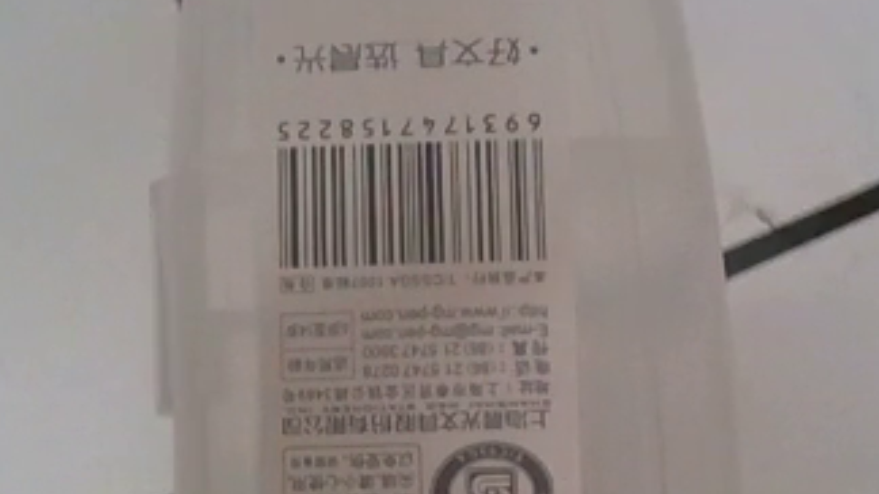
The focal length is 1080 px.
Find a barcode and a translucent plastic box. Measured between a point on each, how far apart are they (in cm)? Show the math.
Barcode: pixel (356, 202), depth ≈ 7.7 cm
Translucent plastic box: pixel (448, 321), depth ≈ 7.5 cm
Offset across the image ≈ 1.1 cm
Depth offset = 7.7 − 7.5 = 0.2 cm
Distance = √(offset across the image² + depth offset²) = √(1.1² + 0.2²) = 1.1 cm
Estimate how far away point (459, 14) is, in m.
0.080
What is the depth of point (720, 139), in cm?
15.0
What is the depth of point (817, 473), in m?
0.141
